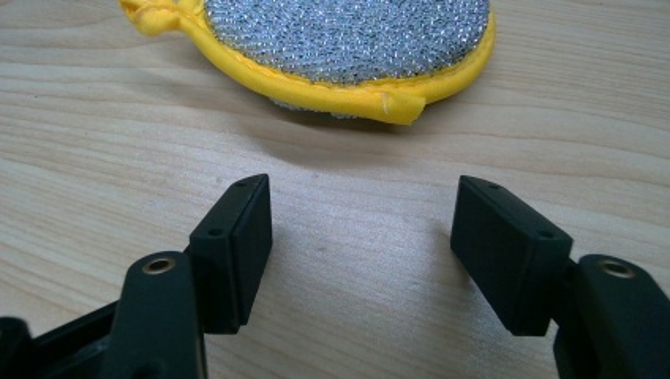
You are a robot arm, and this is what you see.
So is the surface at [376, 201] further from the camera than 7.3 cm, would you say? Yep.
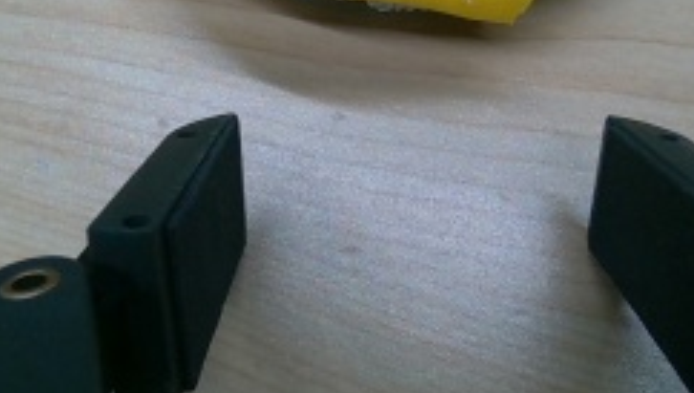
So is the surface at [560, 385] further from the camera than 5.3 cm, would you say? Yep.
